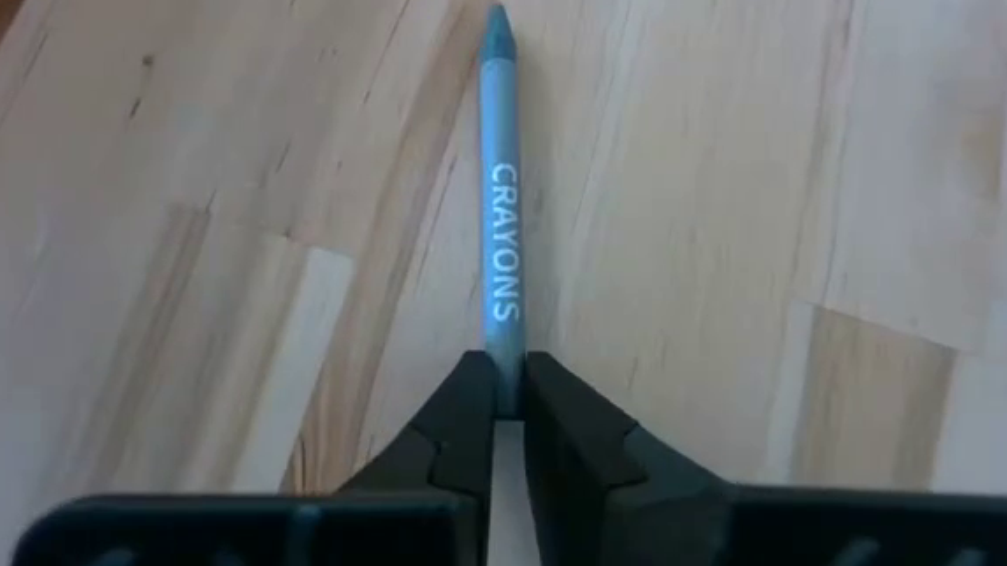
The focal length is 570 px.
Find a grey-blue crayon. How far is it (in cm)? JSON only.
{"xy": [501, 227], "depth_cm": 9.9}
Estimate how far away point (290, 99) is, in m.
0.107
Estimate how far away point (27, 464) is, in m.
0.094
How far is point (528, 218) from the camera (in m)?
0.105
